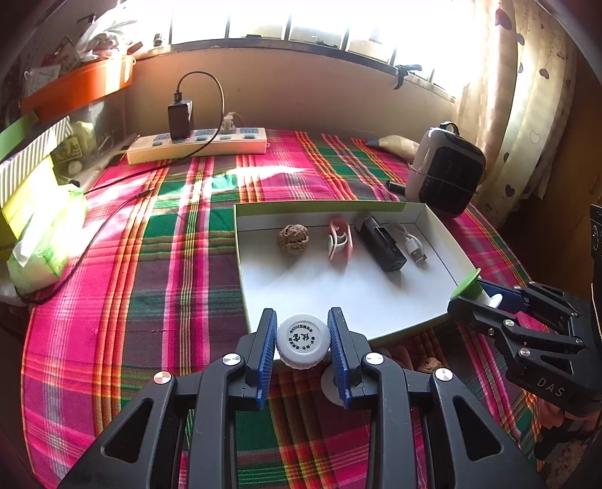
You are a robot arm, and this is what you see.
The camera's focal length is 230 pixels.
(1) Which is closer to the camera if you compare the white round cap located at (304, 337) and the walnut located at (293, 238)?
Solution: the white round cap
